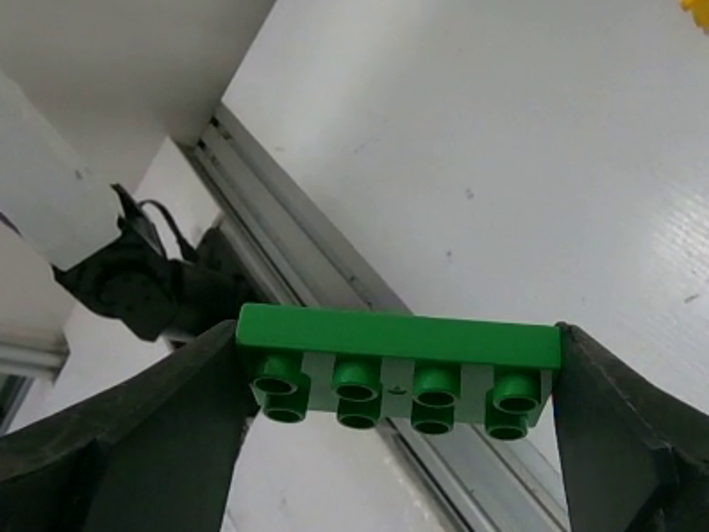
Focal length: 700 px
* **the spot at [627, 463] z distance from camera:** 8.7 cm
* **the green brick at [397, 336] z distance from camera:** 13.5 cm
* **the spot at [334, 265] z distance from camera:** 53.3 cm
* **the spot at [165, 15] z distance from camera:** 73.8 cm
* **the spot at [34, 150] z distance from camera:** 43.7 cm
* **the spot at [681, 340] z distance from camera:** 31.3 cm
